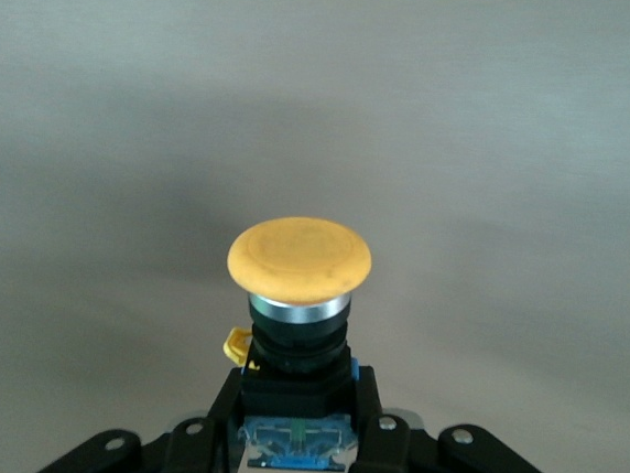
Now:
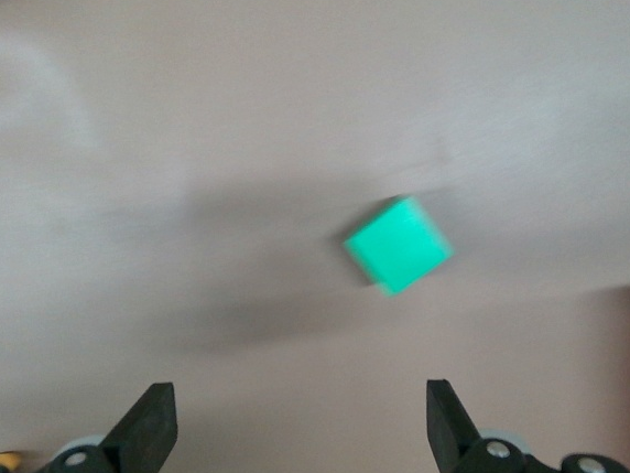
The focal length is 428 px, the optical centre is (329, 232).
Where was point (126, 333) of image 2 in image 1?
[415, 66]
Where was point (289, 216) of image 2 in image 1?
out of view
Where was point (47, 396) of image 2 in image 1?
[261, 114]
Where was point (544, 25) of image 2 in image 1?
out of view
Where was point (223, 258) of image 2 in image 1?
[613, 8]
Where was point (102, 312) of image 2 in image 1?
[397, 22]
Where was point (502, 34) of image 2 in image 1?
out of view
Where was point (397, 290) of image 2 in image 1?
out of view
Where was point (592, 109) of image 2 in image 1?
out of view
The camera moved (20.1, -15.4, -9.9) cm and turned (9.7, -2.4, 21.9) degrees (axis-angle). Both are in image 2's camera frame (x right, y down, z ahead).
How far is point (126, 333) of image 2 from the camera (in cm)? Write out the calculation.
Match in image 1: (415, 66)
Lens distortion: small
Corrected for the turn = (415, 66) rotated by (-9.7, 2.4, -21.9) degrees = (376, 121)
Parallax in x = 376 - 126 = 250 px
Pixels from centre = 376 - 329 = 47 px
Depth = (focal length * move right - pixels from centre * move ahead) / parallax = (428 * 20.1 - 47 * (-9.9)) / 250 = (8602.8 - (-465.3)) / 250 = 9068.1 / 250 = 36.3 cm
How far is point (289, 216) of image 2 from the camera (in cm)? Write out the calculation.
Match in image 1: out of view, so can't triangulate
Depth by eye: about 33.6 cm
